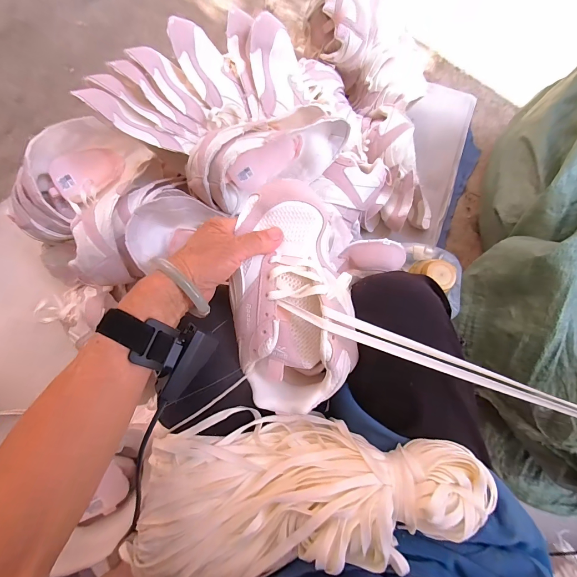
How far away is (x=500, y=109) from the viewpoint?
889mm

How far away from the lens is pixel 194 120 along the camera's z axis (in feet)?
1.649

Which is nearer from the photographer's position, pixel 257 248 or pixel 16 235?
pixel 257 248

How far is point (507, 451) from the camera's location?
70.3 cm

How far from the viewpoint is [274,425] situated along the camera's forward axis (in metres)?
0.346

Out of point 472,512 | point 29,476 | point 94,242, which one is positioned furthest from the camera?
point 94,242

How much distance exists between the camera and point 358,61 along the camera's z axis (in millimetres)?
731

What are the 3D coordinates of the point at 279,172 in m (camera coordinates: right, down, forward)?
(-0.016, -0.198, 0.559)

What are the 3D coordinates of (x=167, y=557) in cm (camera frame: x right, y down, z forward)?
(-11.3, 25.1, 30.4)

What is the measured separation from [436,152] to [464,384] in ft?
2.337

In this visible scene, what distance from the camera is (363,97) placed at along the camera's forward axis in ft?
2.512

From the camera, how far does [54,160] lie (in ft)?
1.894

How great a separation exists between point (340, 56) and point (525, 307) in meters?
0.604

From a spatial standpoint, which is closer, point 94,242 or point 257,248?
point 257,248

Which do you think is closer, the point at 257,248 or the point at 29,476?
the point at 29,476

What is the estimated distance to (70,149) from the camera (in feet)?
1.932

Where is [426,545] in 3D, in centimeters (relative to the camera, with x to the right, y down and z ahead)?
(12.6, 23.3, 29.7)

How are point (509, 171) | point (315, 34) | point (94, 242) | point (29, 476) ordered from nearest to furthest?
point (29, 476) → point (94, 242) → point (509, 171) → point (315, 34)

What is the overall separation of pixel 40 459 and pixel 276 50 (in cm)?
58.6

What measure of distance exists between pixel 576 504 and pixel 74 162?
1.220m

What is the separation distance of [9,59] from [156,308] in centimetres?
118.3

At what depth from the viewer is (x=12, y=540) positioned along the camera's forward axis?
0.181 m

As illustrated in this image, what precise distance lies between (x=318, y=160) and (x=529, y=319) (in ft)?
1.375
